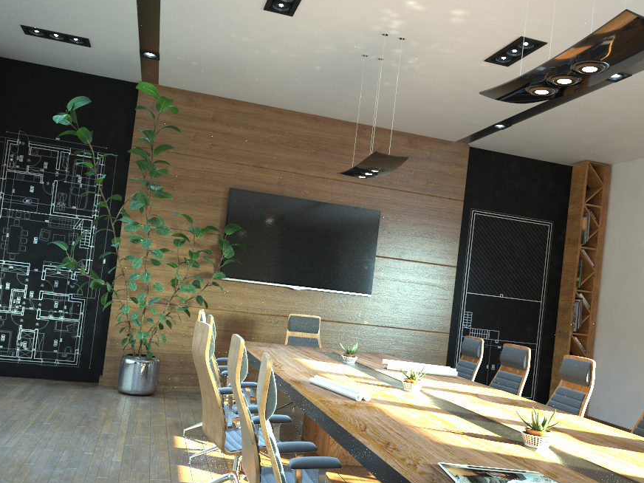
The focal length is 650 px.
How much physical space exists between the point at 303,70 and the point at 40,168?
341 centimetres

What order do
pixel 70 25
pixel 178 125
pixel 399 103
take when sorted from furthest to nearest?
pixel 178 125 > pixel 399 103 > pixel 70 25

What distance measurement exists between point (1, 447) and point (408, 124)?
5.98 m

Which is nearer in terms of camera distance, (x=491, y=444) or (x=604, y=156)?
(x=491, y=444)

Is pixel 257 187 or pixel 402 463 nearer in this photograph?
pixel 402 463

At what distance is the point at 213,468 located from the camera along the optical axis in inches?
190

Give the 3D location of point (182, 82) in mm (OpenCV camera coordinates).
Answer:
(-1674, -1903, 8007)

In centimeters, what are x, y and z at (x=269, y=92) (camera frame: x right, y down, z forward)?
(-63, -178, 798)

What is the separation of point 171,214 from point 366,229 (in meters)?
2.52

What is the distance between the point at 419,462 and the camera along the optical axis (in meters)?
2.38

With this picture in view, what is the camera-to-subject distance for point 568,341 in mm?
9039

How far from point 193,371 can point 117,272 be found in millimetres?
1527

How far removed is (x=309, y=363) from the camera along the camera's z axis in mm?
5370

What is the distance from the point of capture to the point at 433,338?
29.4 feet

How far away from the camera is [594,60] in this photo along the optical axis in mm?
2888

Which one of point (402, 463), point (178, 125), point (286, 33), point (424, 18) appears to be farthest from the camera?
point (178, 125)

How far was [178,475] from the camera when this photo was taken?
14.9 feet

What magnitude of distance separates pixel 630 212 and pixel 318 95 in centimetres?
458

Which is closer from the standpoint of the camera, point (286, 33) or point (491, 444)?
point (491, 444)

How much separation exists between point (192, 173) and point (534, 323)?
5.30 m

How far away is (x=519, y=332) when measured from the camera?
9409 mm

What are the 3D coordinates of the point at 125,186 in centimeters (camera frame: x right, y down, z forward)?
(-241, -67, 817)

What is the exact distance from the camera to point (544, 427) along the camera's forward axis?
2957mm
